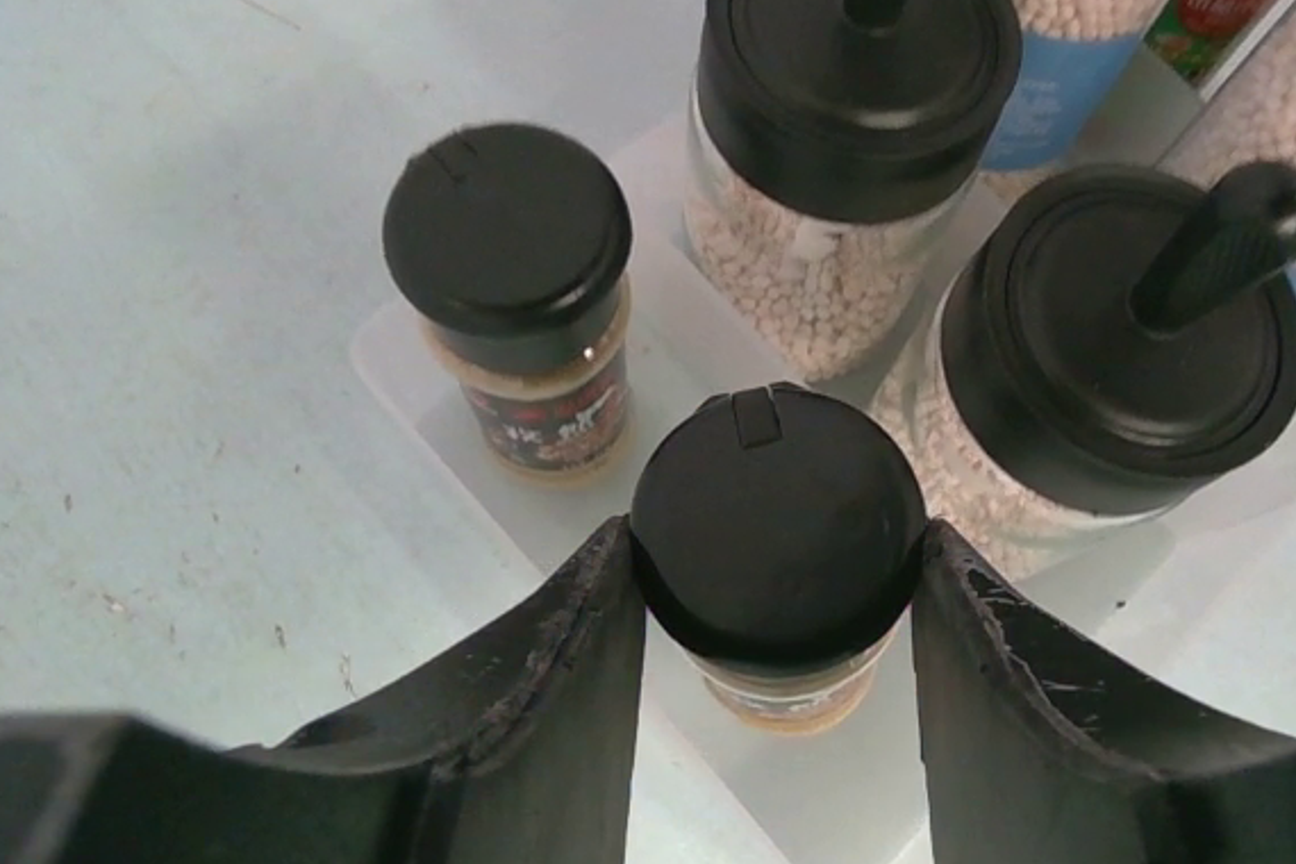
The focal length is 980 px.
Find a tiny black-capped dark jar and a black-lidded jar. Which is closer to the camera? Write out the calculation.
Tiny black-capped dark jar: pixel (776, 496), depth ≈ 13.3 cm
Black-lidded jar: pixel (1097, 378), depth ≈ 16.5 cm
Depths: 13.3 < 16.5
Closer to the camera: tiny black-capped dark jar
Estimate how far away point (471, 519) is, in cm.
25.4
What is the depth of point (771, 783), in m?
0.24
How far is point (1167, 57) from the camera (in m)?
0.28
